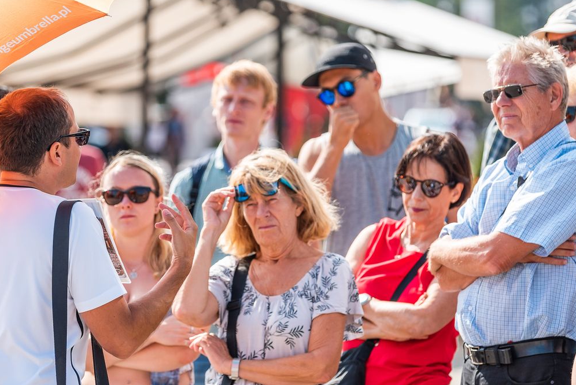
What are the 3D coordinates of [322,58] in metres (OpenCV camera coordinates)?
(0.16, -0.62, 12.82)

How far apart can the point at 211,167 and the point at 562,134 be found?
10.7 ft

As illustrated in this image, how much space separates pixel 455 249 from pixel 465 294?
0.30m

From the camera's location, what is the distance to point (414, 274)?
417 inches

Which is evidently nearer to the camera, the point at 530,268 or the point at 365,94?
the point at 530,268

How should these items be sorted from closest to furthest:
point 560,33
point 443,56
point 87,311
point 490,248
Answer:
point 87,311
point 490,248
point 560,33
point 443,56

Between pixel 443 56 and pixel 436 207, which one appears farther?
pixel 443 56

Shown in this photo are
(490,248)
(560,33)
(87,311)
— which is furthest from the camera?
(560,33)

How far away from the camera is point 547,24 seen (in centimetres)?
1188

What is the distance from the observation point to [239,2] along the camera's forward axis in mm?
26745

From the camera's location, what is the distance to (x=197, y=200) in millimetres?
12552

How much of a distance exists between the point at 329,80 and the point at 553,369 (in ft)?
11.6

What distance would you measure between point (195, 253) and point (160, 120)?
64805mm

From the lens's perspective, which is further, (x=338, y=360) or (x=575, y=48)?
(x=575, y=48)

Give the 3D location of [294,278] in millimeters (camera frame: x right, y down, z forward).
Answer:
(21, 301, 9754)

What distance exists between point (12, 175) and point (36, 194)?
136 mm

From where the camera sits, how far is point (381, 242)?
1098cm

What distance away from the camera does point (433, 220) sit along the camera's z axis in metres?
10.5

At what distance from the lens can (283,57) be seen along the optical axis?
29.6 m

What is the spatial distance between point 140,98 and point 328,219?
85.7 feet

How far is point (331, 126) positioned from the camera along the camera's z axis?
12.4 metres

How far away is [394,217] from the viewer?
12.7m

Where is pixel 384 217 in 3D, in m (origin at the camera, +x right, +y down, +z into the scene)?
(0.44, 0.11, 12.55)
